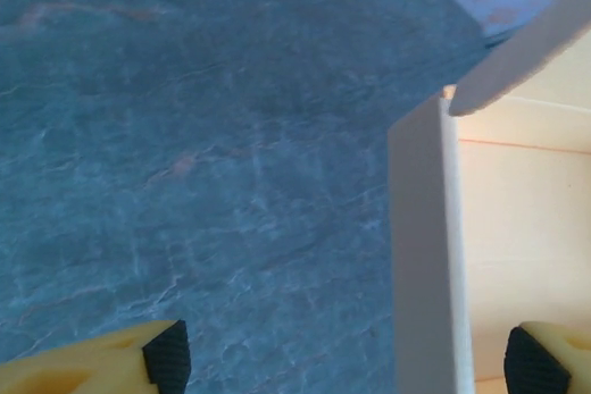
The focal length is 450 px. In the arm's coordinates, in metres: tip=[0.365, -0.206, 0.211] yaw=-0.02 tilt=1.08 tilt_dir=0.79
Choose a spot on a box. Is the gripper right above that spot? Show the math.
Box: pixel (551, 175)
Spot straight below the gripper: (29, 312)
Offset right in the picture ≈ 0.145 m
Offset up in the picture ≈ 0.061 m
Picture right, in the arm's axes = (cos(yaw), sin(yaw)) = (cos(-0.02), sin(-0.02)) = (1.000, -0.020)
Picture up, in the arm's axes = (-sin(yaw), cos(yaw)) = (0.020, 1.000)
Move = offset right × picture right + offset up × picture up = 0.145 × (1.000, -0.020) + 0.061 × (0.020, 1.000) = (0.146, 0.058) m
New position = tip + move = (0.365, -0.206) + (0.146, 0.058) = (0.511, -0.148) m
Length of the move = √(0.146² + 0.058²) = 0.157 m
Lined up (within 0.02 m)? 0.157 ≥ 0.02, so no
